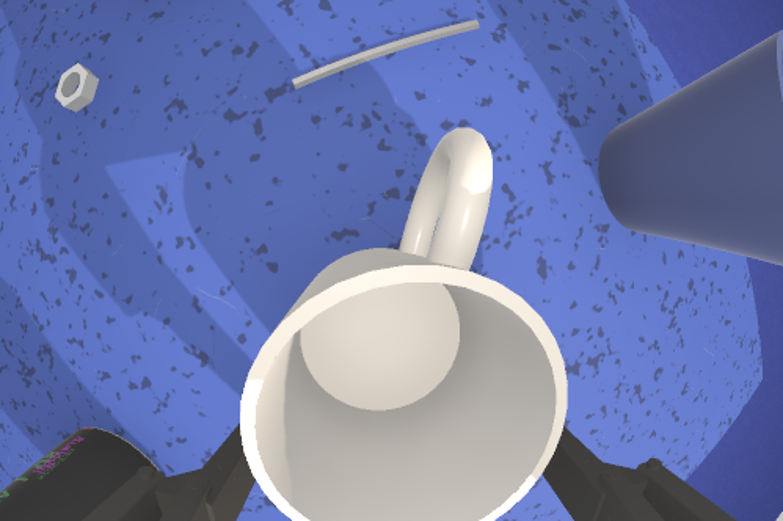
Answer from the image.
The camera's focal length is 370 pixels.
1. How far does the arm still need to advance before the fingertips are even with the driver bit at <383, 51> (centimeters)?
That'd be 1.4 centimeters.
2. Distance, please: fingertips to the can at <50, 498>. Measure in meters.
Close to 0.142 meters.
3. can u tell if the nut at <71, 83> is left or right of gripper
Left, no doubt.
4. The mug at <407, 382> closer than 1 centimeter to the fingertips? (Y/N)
N
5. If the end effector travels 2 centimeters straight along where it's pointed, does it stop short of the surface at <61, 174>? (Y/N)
N
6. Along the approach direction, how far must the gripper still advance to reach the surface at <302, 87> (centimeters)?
1.6 centimeters more.
